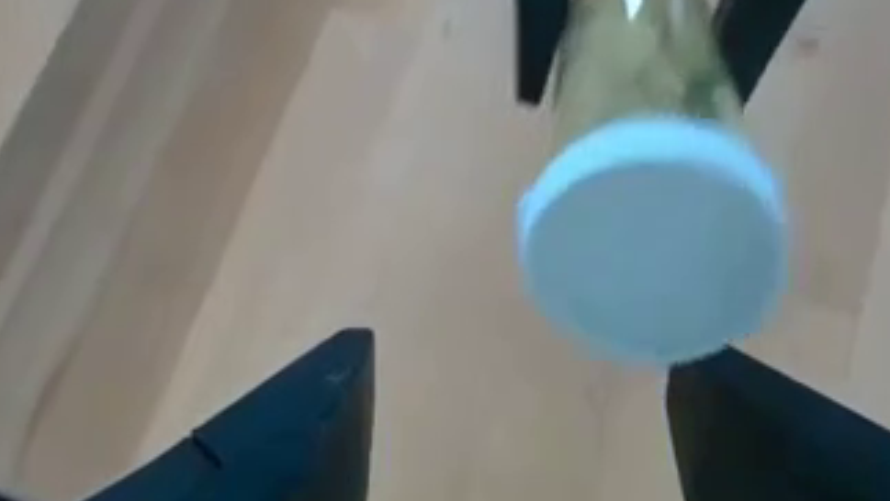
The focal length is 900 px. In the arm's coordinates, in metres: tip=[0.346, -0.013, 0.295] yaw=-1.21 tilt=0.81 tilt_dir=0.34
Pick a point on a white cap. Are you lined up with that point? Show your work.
White cap: pixel (648, 240)
Spot straight below the gripper: (525, 382)
Gap right in the picture ≈ 0.010 m
Gap up in the picture ≈ 0.006 m
Picture right, in the arm's axes = (cos(yaw), sin(yaw)) = (cos(-1.21), sin(-1.21)) = (0.353, -0.936)
Picture up, in the arm's axes = (-sin(yaw), cos(yaw)) = (0.936, 0.353)
Move = gap right * picture right + gap up * picture up = 0.010 * (0.353, -0.936) + 0.006 * (0.936, 0.353) = (0.009, -0.007) m
New position = tip + move = (0.346, -0.013) + (0.009, -0.007) = (0.355, -0.020) m
Distance to move = sqrt(0.009^2 + (-0.007)^2) = 0.011 m
Lined up (within 0.02 m)? 0.011 < 0.02, so yes
